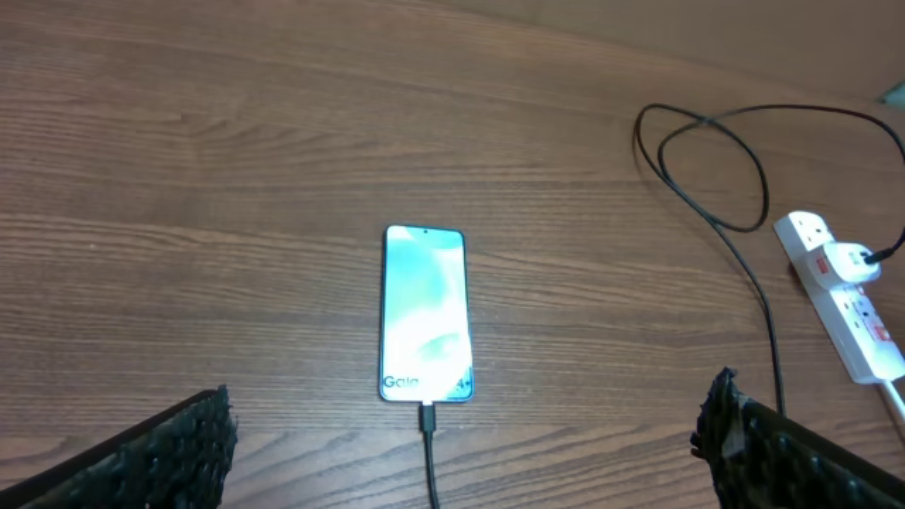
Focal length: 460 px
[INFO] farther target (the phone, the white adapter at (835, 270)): The white adapter
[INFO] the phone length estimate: 15.4 cm
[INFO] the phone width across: 7.3 cm
